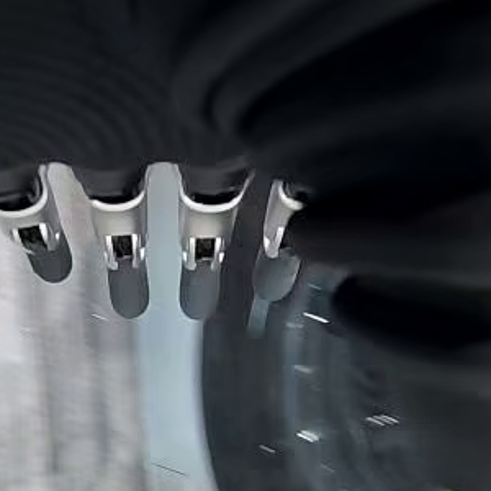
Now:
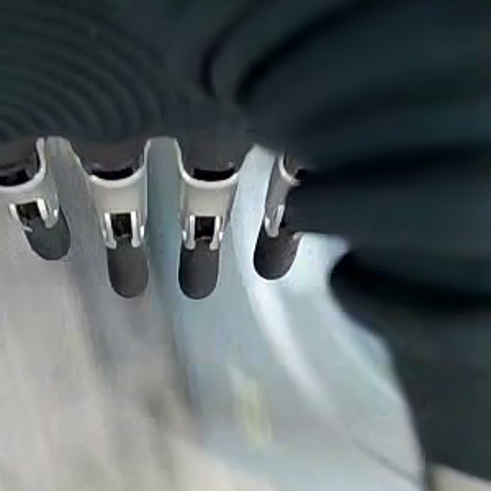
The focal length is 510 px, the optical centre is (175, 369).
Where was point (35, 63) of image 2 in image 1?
on the gripper
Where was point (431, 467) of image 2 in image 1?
on the gripper
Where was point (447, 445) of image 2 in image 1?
on the gripper
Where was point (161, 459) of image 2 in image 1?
out of view
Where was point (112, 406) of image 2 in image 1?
out of view
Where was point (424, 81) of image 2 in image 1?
on the gripper
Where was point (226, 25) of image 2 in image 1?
on the gripper
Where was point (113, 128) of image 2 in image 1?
on the gripper
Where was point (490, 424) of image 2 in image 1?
on the gripper
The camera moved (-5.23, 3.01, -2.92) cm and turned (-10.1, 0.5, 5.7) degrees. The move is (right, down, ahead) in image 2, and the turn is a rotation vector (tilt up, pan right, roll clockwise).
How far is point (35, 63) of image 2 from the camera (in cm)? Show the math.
Match in image 1: it moves with the camera, so can't triangulate
Depth by eye ≈ 7.2 cm
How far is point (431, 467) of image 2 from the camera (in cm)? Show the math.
Match in image 1: it moves with the camera, so can't triangulate
Depth by eye ≈ 7.6 cm
